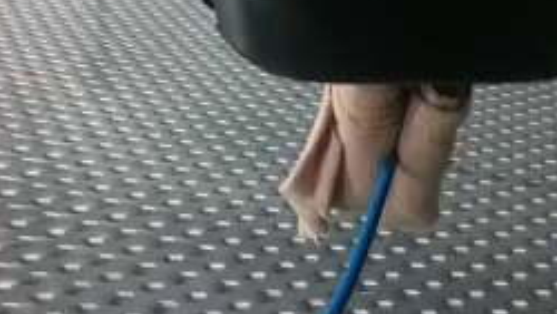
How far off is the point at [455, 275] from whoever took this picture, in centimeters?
32.0 cm
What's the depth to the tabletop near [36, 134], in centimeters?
41.8 cm
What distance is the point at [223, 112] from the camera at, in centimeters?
45.2 cm
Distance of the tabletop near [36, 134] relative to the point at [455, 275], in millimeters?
257 mm
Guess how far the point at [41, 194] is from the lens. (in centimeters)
36.3 cm
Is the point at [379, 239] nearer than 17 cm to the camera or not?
Nope
